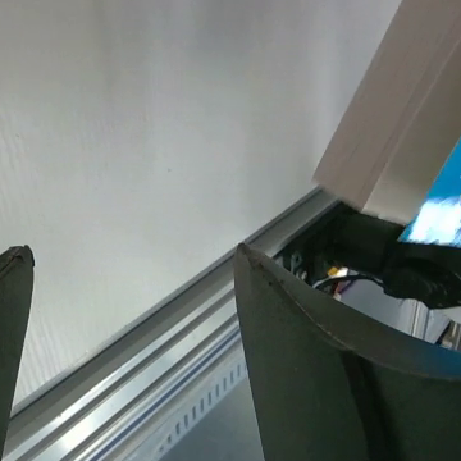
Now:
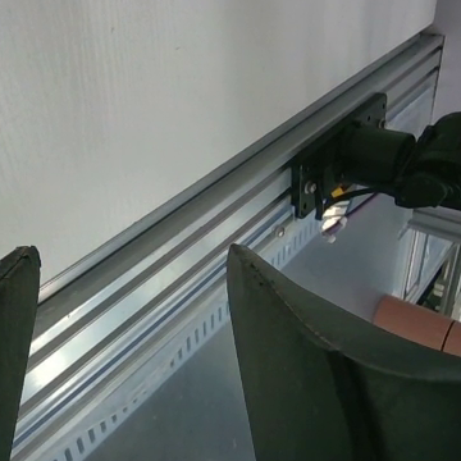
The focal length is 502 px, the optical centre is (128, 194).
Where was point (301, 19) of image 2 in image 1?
[292, 125]
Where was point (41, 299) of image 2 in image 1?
[35, 402]
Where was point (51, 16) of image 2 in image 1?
[49, 164]
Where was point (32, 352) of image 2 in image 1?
[25, 451]
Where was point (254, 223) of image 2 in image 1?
hidden
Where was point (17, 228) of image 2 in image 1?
hidden
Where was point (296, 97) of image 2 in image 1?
[288, 194]
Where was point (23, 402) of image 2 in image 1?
out of view
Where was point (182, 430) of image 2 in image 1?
out of view
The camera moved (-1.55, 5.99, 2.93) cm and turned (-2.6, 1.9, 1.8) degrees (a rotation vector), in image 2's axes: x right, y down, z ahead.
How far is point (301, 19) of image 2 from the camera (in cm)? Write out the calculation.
In image 1: (292, 125)
Lens distortion: small
With the camera's turn undone = (292, 125) rotated by (2.6, -1.9, -1.8) degrees = (272, 98)
Shift in y = 98 - 19 = 79 px
Pixels from centre = 98 - 194 = -96 px
Depth = (focal length * move down - pixels from centre * move ahead) / shift = (502 * 5.99 - (-96) * 2.93) / 79 = (3006.98 - (-281.28)) / 79 = 3288.26 / 79 = 41.6 cm
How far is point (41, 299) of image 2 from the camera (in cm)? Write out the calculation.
In image 1: (35, 402)
Lens distortion: small
With the camera's turn undone = (35, 402) rotated by (2.6, -1.9, -1.8) degrees = (26, 380)
Shift in y = 380 - 299 = 81 px
Pixels from centre = 380 - 194 = 186 px
Depth = (focal length * move down - pixels from centre * move ahead) / shift = (502 * 5.99 - 186 * 2.93) / 81 = (3006.98 - 544.98) / 81 = 2462 / 81 = 30.4 cm
